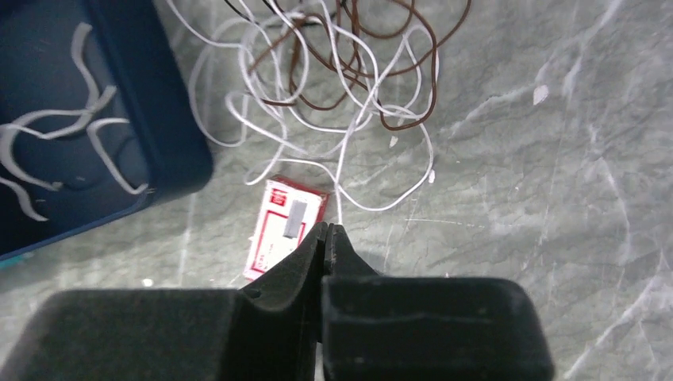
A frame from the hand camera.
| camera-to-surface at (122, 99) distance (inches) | 7 |
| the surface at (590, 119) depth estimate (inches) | 8 |
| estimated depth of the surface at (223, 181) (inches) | 9 |
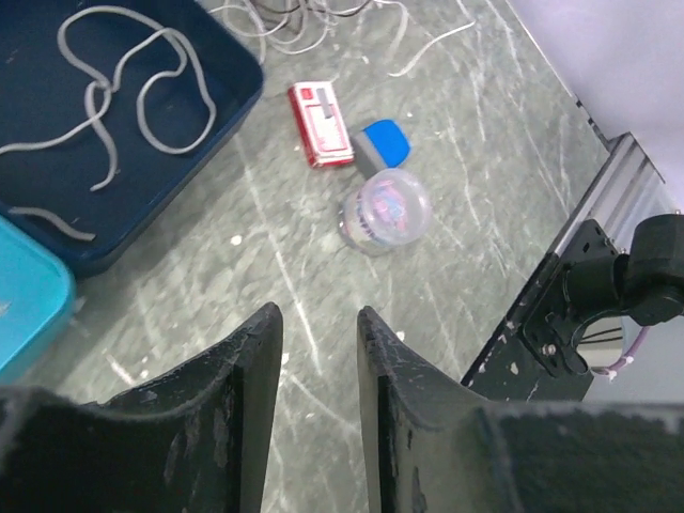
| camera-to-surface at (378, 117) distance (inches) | 17 |
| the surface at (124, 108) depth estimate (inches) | 13 |
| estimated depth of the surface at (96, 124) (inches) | 11 |
